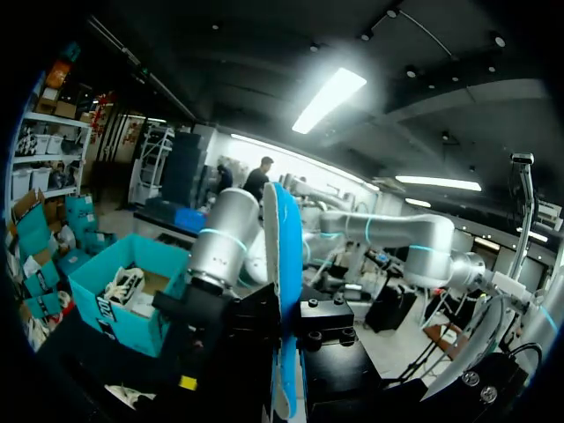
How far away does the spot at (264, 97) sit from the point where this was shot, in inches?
127.4 in

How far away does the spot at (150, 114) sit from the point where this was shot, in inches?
119.3 in

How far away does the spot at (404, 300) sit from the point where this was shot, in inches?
65.5 in

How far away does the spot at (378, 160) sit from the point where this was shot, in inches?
173.1 in

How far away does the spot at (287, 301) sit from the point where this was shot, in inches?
3.4 in

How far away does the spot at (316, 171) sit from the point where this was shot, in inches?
198.5 in

